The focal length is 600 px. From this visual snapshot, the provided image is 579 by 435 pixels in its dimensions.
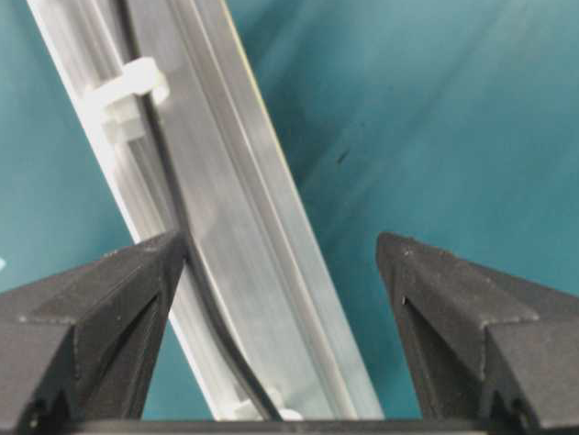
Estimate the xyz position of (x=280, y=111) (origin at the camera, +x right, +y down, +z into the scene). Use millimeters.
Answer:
(-4, -44, 248)

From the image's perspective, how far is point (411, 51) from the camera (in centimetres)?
26.0

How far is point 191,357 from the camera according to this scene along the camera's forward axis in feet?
0.744

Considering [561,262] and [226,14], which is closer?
[226,14]

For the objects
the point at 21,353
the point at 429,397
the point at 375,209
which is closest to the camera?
the point at 21,353

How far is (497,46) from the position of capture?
0.887 feet

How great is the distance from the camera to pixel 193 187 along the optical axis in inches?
8.78

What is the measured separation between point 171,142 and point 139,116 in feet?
0.059

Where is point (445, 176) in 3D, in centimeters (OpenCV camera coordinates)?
(7.0, -1.8, 26.9)

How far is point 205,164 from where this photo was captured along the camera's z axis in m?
0.223

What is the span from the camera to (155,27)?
0.210 meters

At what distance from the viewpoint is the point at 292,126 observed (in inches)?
9.84

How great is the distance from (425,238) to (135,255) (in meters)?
0.173

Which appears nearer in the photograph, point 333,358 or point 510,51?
point 333,358

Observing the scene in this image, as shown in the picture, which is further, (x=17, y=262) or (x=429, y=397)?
(x=17, y=262)

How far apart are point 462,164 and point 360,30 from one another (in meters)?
0.075

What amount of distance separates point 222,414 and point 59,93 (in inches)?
5.45

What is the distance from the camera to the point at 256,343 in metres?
0.236

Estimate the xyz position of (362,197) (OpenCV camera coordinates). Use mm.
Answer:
(32, -9, 260)

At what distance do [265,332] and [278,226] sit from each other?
4.3 centimetres

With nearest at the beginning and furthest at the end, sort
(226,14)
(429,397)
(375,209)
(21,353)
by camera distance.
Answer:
(21,353)
(429,397)
(226,14)
(375,209)

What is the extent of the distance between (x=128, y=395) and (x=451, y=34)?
214mm

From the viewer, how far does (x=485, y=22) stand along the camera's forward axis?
26.8 centimetres
